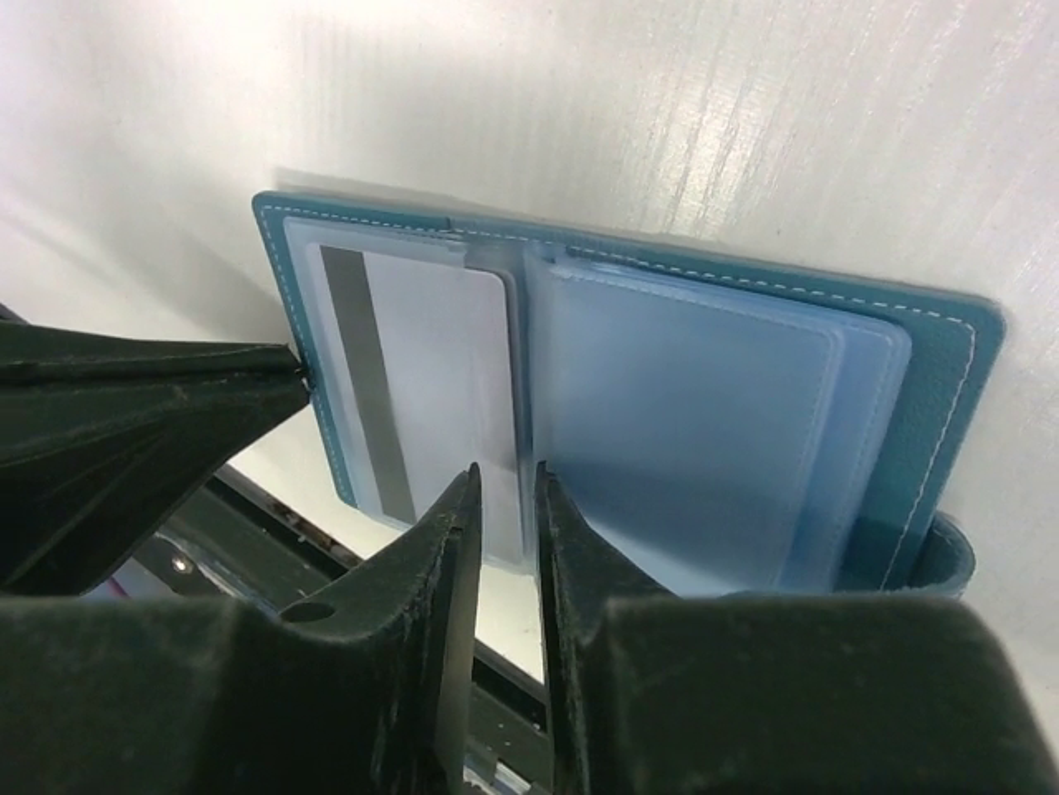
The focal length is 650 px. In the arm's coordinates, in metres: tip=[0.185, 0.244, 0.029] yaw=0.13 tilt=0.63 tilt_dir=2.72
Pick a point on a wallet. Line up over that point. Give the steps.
Wallet: at (752, 423)
Spot straight below the gripper: (531, 463)
Error right in the image ~ 0.048 m
Error up in the image ~ 0.029 m
Image right, in the arm's axes = (cos(yaw), sin(yaw)) = (cos(0.13), sin(0.13)) = (0.992, 0.130)
Image up, in the arm's axes = (-sin(yaw), cos(yaw)) = (-0.130, 0.992)
Move = error right * image right + error up * image up = 0.048 * (0.992, 0.130) + 0.029 * (-0.130, 0.992) = (0.044, 0.035) m
Goal = tip + move = (0.185, 0.244) + (0.044, 0.035) = (0.229, 0.279) m
Length of the move = sqrt(0.044**2 + 0.035**2) = 0.056 m
Lined up already (within 0.02 m)? 0.056 >= 0.02, so no
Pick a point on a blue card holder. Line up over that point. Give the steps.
Blue card holder: at (896, 547)
Spot straight below the gripper: (531, 463)
Error right in the image ~ 0.078 m
Error up in the image ~ 0.010 m (as if seen from straight overhead; perspective puts the point's pixel below the landing spot)
Image right, in the arm's axes = (cos(yaw), sin(yaw)) = (cos(0.13), sin(0.13)) = (0.992, 0.130)
Image up, in the arm's axes = (-sin(yaw), cos(yaw)) = (-0.130, 0.992)
Move = error right * image right + error up * image up = 0.078 * (0.992, 0.130) + 0.010 * (-0.130, 0.992) = (0.076, 0.020) m
Goal = tip + move = (0.185, 0.244) + (0.076, 0.020) = (0.261, 0.264) m
Length of the move = sqrt(0.076**2 + 0.020**2) = 0.079 m
Lined up already (within 0.02 m)? 0.079 >= 0.02, so no
